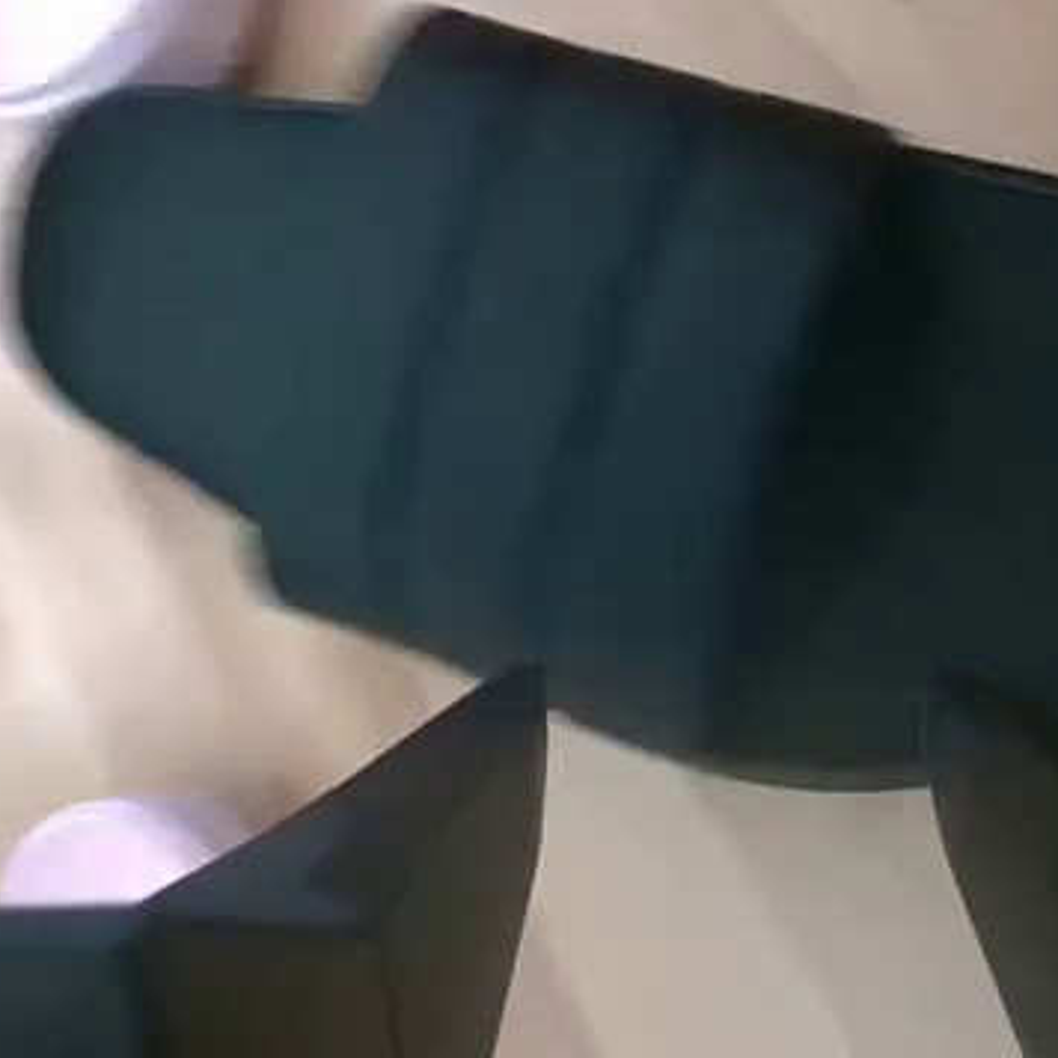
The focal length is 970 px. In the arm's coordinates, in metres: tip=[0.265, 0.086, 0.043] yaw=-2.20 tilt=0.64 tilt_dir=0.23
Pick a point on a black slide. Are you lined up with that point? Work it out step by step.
Black slide: at (667, 435)
Going straight down, the gripper lands at: (821, 673)
Error right in the picture ≈ -0.014 m
Error up in the picture ≈ 0.031 m
Picture right, in the arm's axes = (cos(yaw), sin(yaw)) = (cos(-2.20), sin(-2.20)) = (-0.589, -0.808)
Picture up, in the arm's axes = (-sin(yaw), cos(yaw)) = (0.808, -0.589)
Move = error right · picture right + error up · picture up = -0.014 · (-0.589, -0.808) + 0.031 · (0.808, -0.589) = (0.033, -0.007) m
Goal = tip + move = (0.265, 0.086) + (0.033, -0.007) = (0.298, 0.079) m
Length of the move = √(0.033² + (-0.007)²) = 0.034 m
Lined up (within 0.02 m)? 0.034 ≥ 0.02, so no
